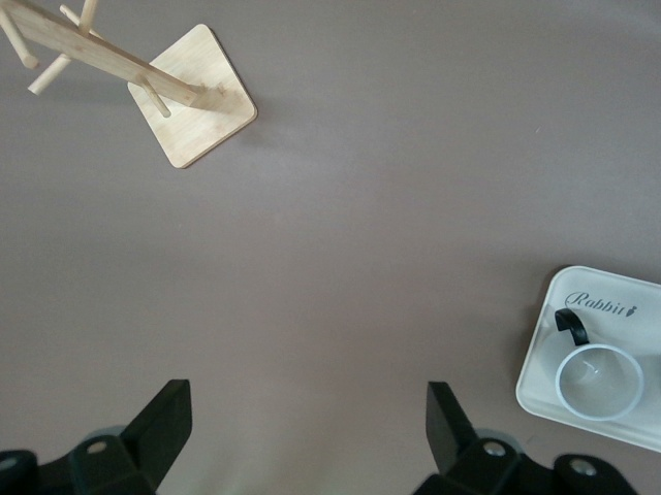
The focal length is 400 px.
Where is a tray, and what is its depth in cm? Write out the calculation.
Position in the image: (618, 308)
Endpoints: (585, 430), (630, 278)
Apparent size = √((630 - 585)² + (430 - 278)²) = 159 px
True size ≈ 22.2 cm
Depth = focal length × true size / apparent size = 400 × 22.2 / 159 = 55.8 cm
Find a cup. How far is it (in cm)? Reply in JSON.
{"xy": [600, 381], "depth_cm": 53.6}
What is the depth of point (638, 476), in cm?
56.2
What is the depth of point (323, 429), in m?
0.64
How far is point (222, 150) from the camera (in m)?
0.62
